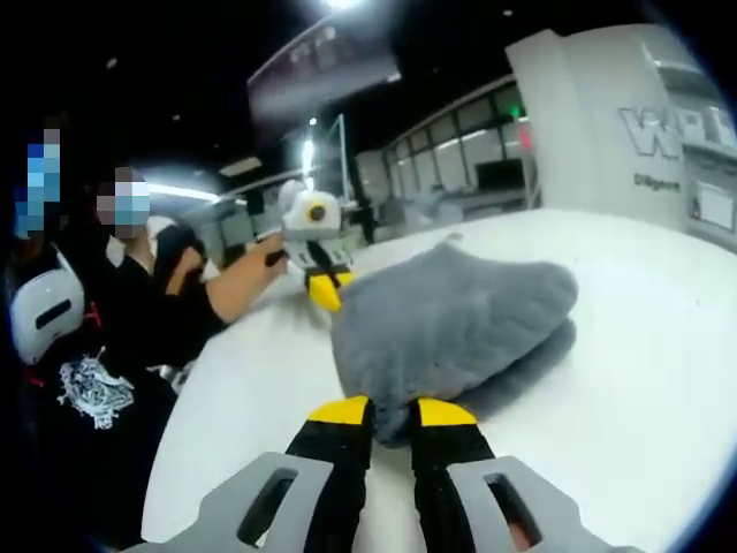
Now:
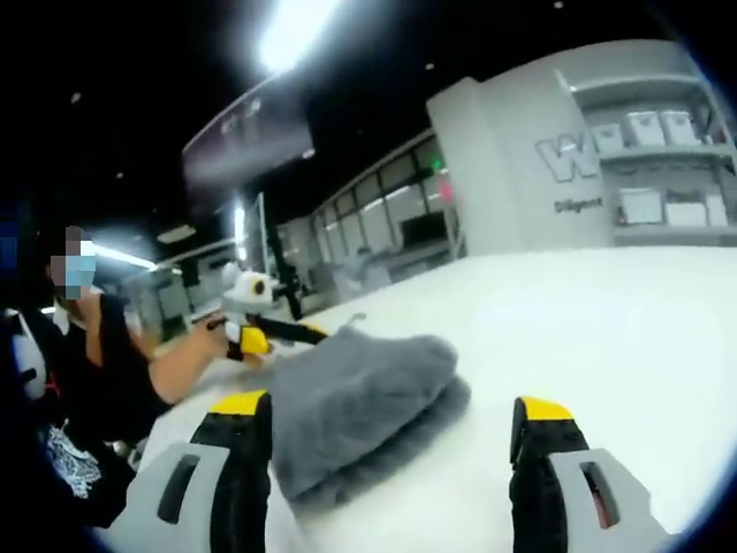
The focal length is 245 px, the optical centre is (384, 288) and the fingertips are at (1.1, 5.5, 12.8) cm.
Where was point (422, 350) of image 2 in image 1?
[548, 278]
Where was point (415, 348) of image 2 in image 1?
[539, 274]
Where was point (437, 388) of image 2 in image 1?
[553, 325]
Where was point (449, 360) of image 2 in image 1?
[573, 295]
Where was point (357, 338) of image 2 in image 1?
[461, 256]
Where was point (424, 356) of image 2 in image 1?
[550, 285]
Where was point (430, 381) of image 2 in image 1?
[551, 315]
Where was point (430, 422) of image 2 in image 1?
[537, 359]
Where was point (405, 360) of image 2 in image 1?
[529, 285]
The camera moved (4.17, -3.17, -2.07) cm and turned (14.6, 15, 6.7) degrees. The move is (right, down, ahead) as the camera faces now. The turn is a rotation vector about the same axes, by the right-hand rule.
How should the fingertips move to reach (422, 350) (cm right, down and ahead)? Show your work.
In image 1: (548, 278)
Lens distortion: too large to triangulate
Depth ≈ 17.3 cm
Right of the camera ≈ 2.8 cm
Down from the camera ≈ 4.5 cm
From the fingertips = (right, down, depth) - fingertips = (2.8, 4.5, 17.3) - (1.1, 5.5, 12.8) = (1.7, -1.0, 4.5) cm
Between the fingers? no
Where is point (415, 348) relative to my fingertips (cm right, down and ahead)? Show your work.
In image 1: (539, 274)
Lens distortion: too large to triangulate
Depth ≈ 17.5 cm
Right of the camera = (x - centre x) * depth / focal length = (415 - 384) * 17.5 / 245 = 2.2 cm
Down from the camera = (y - centre y) * depth / focal length = (348 - 288) * 17.5 / 245 = 4.3 cm
From the fingertips = (right, down, depth) - fingertips = (2.2, 4.3, 17.5) - (1.1, 5.5, 12.8) = (1.1, -1.2, 4.7) cm
Between the fingers? no
